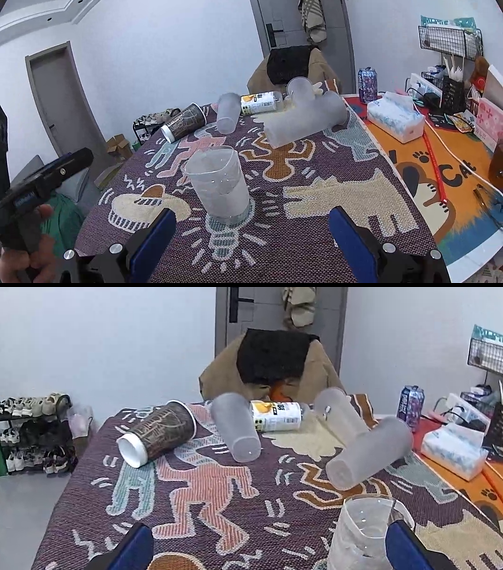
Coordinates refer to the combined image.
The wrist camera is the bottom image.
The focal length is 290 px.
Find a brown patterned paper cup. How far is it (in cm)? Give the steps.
Location: (158, 433)
Edge pixels: (146, 415), (167, 453)
Apparent size = sqrt((167 - 146)**2 + (453 - 415)**2) = 43 px
Real size ~ 7.7 cm
Distance from the camera = focal length * real size / apparent size = 290 * 7.7 / 43 = 51.9 cm
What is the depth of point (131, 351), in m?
1.644
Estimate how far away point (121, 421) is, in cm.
59.1
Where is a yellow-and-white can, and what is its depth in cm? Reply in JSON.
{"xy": [276, 416], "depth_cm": 61.1}
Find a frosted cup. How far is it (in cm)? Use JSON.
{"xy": [370, 451], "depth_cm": 46.4}
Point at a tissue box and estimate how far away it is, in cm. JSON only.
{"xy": [454, 447], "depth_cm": 51.9}
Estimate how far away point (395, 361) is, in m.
1.425
